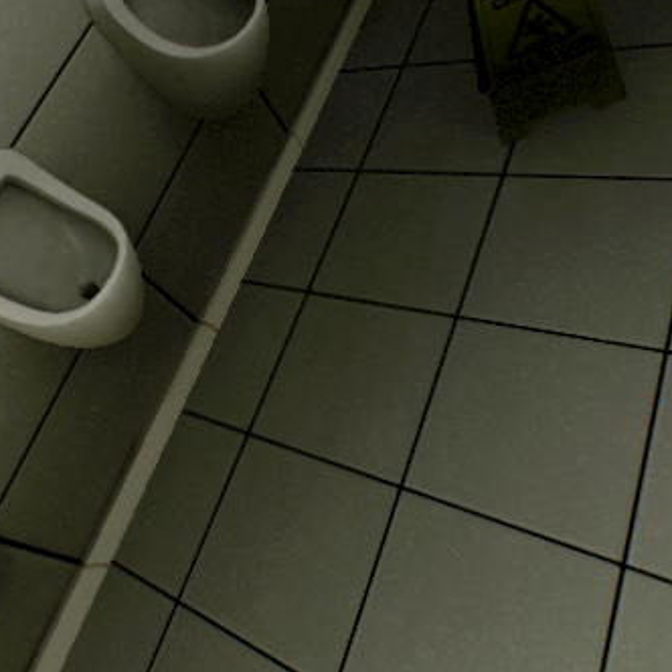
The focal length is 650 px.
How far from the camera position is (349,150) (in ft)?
7.78

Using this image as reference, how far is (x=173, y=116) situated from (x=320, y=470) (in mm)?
1134

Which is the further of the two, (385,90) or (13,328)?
(385,90)

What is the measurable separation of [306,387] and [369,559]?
518 mm

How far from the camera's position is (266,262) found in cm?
228

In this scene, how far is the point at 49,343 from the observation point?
5.42ft

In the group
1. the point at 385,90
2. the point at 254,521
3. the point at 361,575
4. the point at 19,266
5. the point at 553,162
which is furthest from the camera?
the point at 385,90

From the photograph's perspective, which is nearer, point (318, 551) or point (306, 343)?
point (318, 551)

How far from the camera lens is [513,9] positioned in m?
1.78

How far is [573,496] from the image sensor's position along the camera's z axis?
162cm

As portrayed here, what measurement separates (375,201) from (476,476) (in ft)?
3.18

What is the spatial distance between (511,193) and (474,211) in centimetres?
12

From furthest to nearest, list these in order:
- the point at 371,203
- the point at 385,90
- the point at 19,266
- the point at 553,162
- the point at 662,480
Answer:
the point at 385,90, the point at 371,203, the point at 553,162, the point at 662,480, the point at 19,266

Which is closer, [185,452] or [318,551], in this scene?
[318,551]

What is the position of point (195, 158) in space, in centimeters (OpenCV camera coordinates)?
(-46, -57, 200)

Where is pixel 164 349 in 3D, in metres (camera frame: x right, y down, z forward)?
(-0.56, 0.04, 2.04)

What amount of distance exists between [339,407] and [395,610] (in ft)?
1.76

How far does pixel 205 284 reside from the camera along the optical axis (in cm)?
216

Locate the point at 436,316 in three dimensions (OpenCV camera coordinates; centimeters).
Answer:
(27, -7, 194)

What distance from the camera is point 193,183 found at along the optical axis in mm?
2012

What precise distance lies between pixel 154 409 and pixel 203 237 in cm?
58

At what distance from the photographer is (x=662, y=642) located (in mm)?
1452

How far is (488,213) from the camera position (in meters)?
2.03
